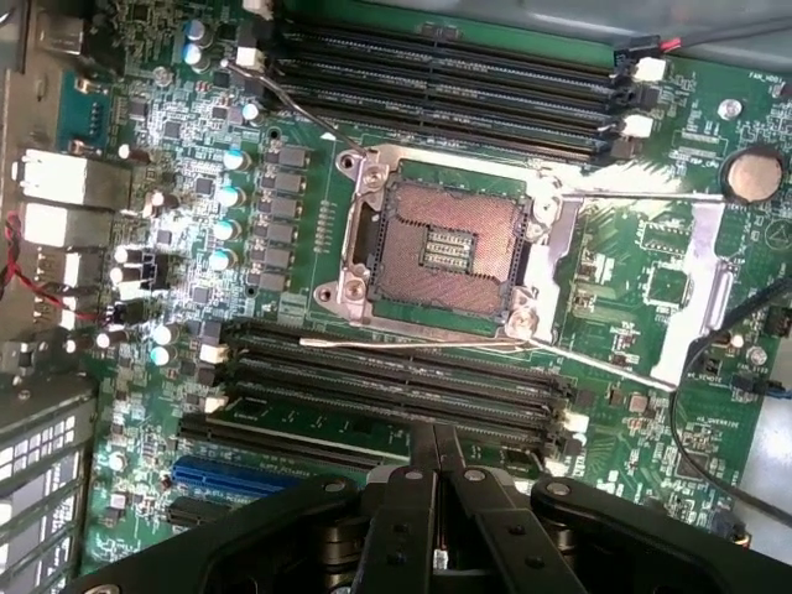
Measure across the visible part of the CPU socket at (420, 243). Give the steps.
True size: about 8.5 cm
Endpoints: (347, 231), (554, 265)
Size in the image = sqrt((554 - 347)^2 + (265 - 231)^2) = 210 px
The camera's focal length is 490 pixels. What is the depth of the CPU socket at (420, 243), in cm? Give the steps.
Depth = focal length * true size / size in the image = 490 * 8.5 / 210 = 19.8 cm
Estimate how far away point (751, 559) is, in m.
0.078
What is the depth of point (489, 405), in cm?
20.8
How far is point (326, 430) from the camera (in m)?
0.191
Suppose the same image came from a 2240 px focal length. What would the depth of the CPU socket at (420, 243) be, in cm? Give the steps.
Depth = focal length * true size / size in the image = 2240 * 8.5 / 210 = 90.7 cm
